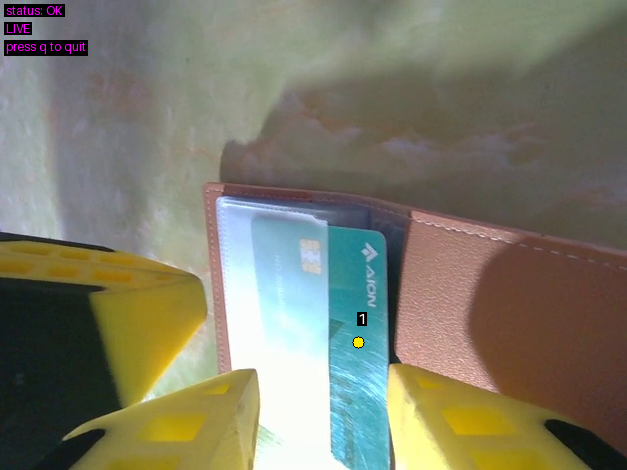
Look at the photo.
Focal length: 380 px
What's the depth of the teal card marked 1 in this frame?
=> 11.6 cm
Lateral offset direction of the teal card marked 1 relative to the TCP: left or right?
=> Right
